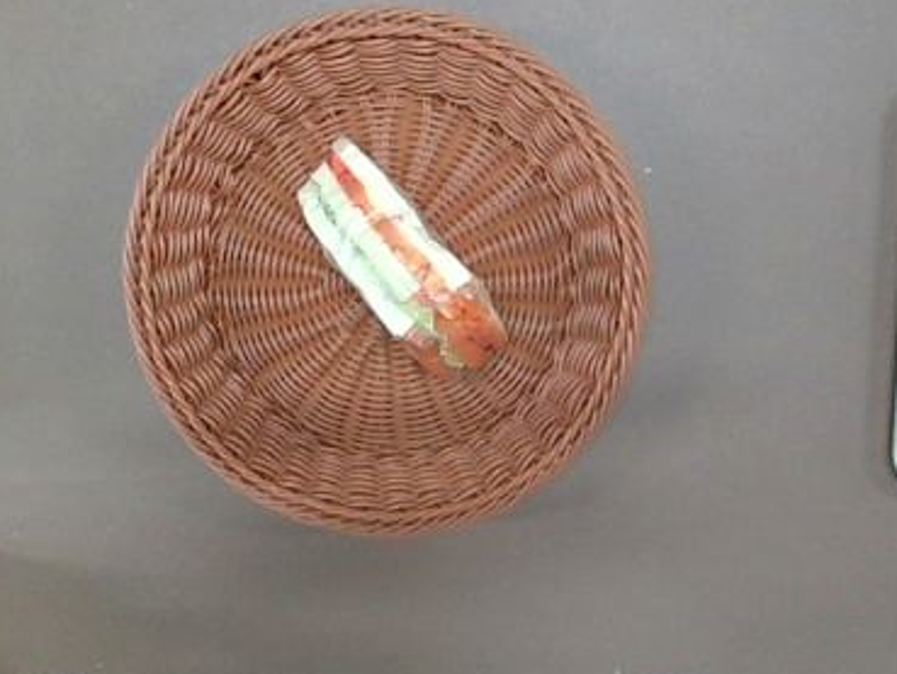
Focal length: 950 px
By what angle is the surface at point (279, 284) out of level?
2°
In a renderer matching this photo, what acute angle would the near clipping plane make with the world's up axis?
82°
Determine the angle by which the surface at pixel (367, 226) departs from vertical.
40°
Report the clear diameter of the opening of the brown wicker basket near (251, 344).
27 cm
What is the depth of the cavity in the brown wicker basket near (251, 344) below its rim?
5 cm
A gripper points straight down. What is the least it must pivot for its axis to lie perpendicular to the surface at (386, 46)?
56°
